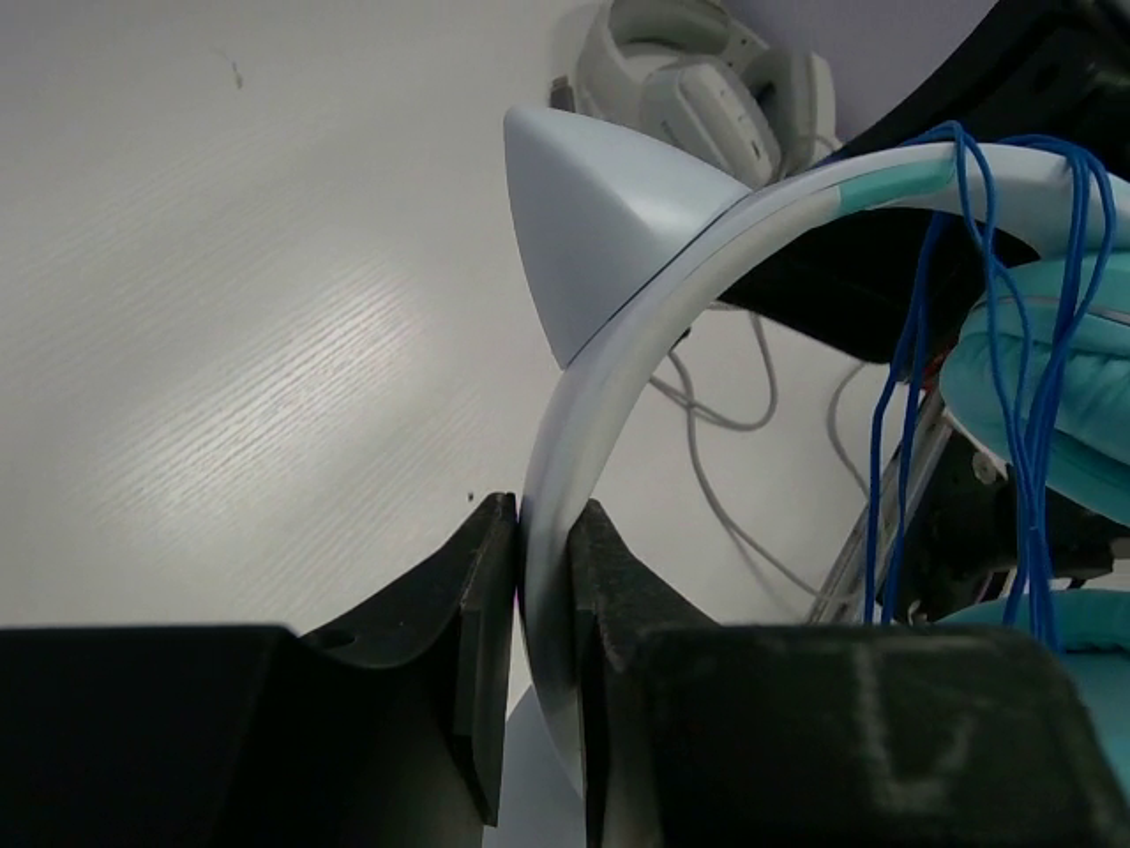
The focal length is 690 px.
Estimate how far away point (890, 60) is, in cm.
61.8
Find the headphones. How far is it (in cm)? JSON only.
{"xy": [668, 69], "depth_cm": 48.1}
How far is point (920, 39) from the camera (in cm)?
59.6
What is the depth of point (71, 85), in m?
0.374
